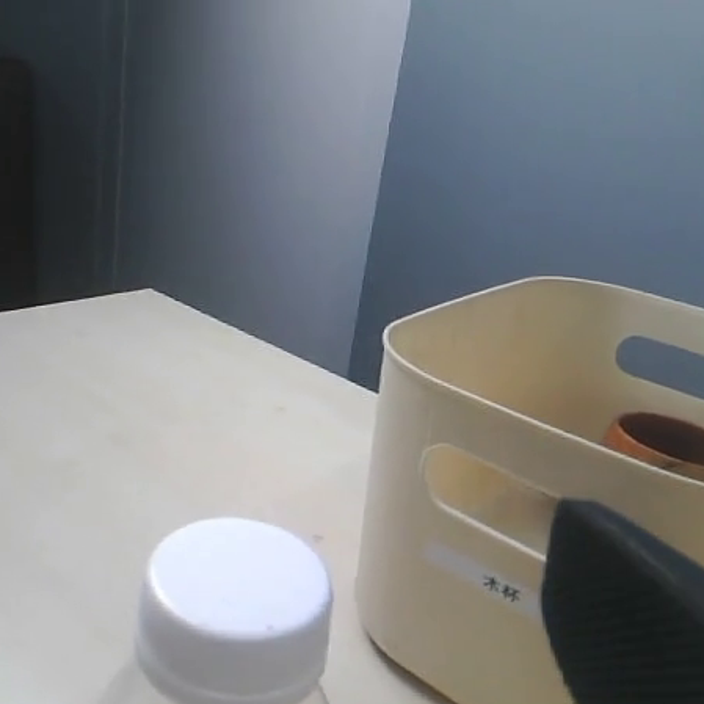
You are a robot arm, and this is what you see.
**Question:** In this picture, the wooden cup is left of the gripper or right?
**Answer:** right

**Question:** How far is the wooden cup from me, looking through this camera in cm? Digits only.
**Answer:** 43.6

